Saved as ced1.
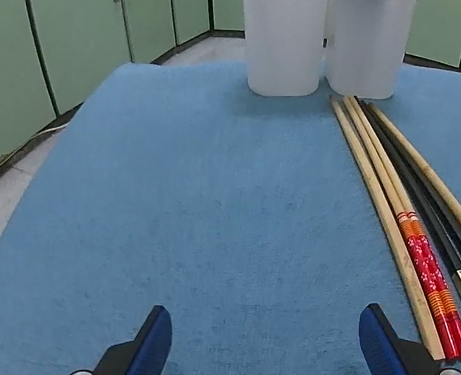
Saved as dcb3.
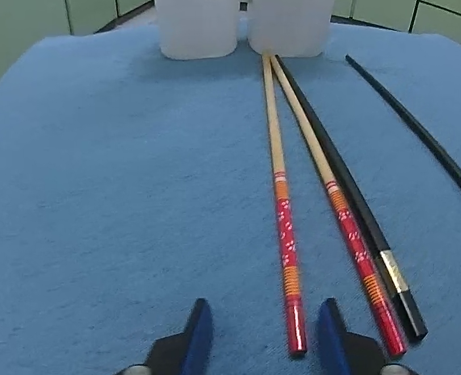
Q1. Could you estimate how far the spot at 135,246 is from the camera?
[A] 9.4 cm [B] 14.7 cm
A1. [B] 14.7 cm

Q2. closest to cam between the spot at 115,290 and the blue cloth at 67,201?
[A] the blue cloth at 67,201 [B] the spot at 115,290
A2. [B] the spot at 115,290

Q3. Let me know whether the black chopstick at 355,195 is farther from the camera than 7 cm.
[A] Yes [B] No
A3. [A] Yes

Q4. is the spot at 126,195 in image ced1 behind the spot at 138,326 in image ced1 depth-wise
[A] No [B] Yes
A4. [B] Yes

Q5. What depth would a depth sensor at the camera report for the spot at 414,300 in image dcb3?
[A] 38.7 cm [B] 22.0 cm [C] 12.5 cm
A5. [C] 12.5 cm

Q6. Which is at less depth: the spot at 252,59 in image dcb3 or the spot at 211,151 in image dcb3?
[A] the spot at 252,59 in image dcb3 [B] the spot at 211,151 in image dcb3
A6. [B] the spot at 211,151 in image dcb3

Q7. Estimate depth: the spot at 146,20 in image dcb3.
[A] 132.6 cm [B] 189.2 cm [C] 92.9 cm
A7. [B] 189.2 cm

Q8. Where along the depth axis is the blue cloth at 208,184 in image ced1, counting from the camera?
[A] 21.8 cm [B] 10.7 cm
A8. [A] 21.8 cm

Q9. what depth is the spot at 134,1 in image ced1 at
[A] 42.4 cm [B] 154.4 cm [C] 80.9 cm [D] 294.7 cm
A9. [B] 154.4 cm

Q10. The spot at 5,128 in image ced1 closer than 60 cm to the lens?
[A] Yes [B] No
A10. [B] No

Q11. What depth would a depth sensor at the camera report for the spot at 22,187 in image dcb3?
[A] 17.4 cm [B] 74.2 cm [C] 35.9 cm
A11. [A] 17.4 cm

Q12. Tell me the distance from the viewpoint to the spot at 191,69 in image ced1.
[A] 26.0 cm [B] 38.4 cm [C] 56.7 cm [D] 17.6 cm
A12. [B] 38.4 cm

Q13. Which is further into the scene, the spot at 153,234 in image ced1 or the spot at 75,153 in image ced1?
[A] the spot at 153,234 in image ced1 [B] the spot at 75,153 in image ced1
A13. [B] the spot at 75,153 in image ced1

